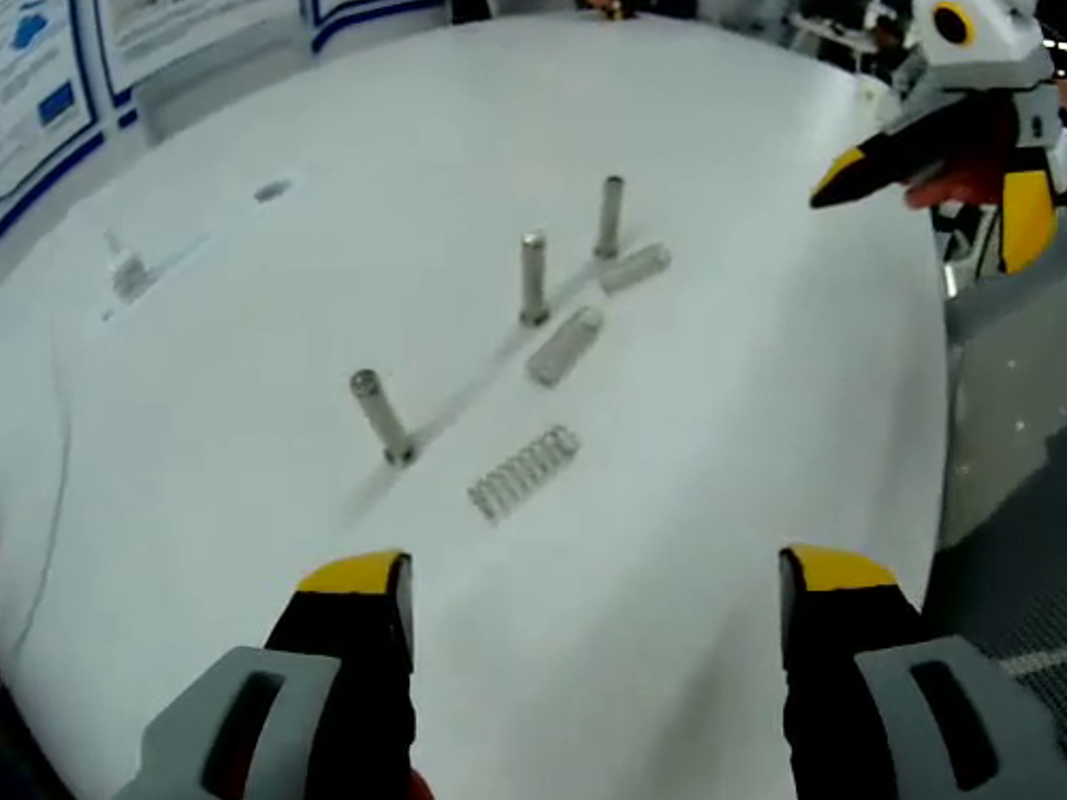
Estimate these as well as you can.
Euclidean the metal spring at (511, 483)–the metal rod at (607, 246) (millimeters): 171
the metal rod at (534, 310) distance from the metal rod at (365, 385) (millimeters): 114
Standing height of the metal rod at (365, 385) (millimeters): 57
